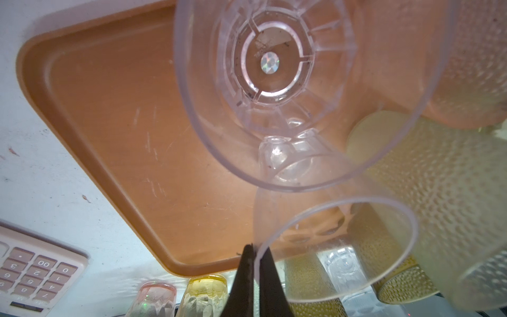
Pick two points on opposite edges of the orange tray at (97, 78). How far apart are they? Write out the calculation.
Physical size ≈ 27.1 cm
Opposite edges: (87, 21), (198, 275)
Size in the image = √((198 - 87)² + (275 - 21)²) = 277 px
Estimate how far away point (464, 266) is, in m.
0.073
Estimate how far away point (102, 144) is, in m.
0.152
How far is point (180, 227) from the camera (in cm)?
20.9
